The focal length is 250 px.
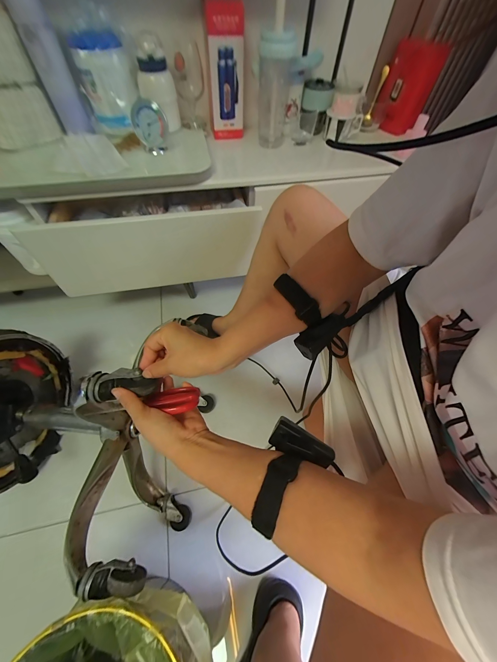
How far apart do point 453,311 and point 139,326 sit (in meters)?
0.88

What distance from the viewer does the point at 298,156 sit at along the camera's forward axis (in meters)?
0.73

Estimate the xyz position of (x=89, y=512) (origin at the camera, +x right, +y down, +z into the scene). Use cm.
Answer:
(-25.2, 28.8, 39.1)

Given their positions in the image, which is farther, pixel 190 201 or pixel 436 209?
pixel 190 201

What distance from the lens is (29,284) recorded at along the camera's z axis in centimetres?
68.7

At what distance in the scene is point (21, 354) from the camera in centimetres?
53.5

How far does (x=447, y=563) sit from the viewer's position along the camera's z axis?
0.13m

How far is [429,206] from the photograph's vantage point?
0.21 meters

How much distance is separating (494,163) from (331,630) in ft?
1.31

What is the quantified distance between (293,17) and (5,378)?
1110 mm

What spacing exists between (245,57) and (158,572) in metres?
1.25

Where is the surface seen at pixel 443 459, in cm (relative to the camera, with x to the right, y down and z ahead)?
(17.4, 11.5, 22.0)

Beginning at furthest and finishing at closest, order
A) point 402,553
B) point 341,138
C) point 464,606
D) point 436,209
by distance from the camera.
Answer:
point 341,138 > point 436,209 > point 402,553 > point 464,606

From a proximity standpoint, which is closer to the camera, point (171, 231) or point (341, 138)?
point (171, 231)

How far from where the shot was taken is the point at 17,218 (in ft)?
1.90

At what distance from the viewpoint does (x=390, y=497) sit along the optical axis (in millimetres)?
204

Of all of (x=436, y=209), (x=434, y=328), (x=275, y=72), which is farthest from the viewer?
(x=275, y=72)

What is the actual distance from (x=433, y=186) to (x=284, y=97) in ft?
2.25

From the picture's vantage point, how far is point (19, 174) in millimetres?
503

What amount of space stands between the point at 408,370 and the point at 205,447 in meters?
0.23

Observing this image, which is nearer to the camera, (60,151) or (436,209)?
(436,209)

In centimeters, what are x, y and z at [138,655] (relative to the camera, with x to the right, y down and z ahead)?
(-13.6, 40.2, 30.5)

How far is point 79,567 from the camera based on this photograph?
344 mm
